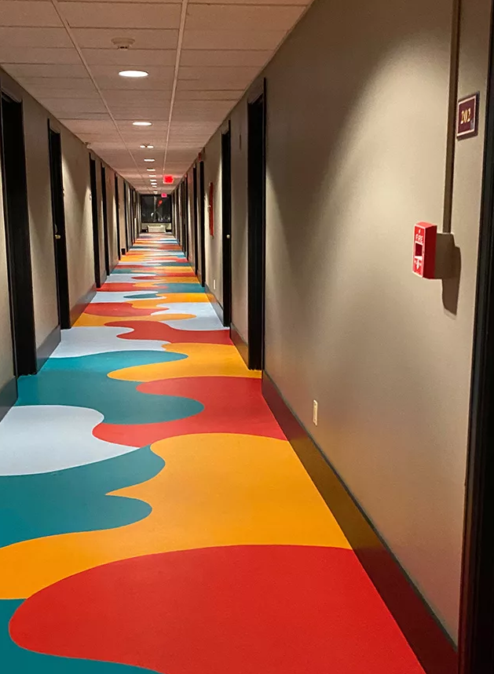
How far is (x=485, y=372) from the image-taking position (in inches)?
82.5

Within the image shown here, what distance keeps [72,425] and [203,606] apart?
2.88m

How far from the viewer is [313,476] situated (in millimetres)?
4360

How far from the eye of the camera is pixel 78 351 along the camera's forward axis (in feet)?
28.2

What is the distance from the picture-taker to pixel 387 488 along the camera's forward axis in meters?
3.02

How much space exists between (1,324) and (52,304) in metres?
2.88

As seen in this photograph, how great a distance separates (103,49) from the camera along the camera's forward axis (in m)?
5.49

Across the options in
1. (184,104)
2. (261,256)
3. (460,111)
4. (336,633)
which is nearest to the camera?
(460,111)

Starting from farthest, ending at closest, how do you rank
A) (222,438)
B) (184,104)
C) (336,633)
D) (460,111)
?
(184,104)
(222,438)
(336,633)
(460,111)

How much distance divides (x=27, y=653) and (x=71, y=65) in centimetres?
470

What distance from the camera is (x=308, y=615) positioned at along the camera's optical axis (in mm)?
2902

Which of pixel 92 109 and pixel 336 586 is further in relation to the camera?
pixel 92 109

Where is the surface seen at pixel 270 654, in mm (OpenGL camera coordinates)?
(82, -1104, -2632)

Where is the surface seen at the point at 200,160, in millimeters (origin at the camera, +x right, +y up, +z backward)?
(-880, 3333, -15064)

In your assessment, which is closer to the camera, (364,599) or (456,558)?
(456,558)

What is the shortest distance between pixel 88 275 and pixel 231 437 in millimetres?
8467

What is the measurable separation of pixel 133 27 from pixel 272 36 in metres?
0.90

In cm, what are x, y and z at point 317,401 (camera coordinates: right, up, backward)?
(40, -36, -437)

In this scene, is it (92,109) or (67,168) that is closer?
(92,109)

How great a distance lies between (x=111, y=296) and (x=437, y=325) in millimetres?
11774

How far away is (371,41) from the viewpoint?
323 cm

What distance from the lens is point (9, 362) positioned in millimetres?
6286

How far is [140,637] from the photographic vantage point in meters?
2.75
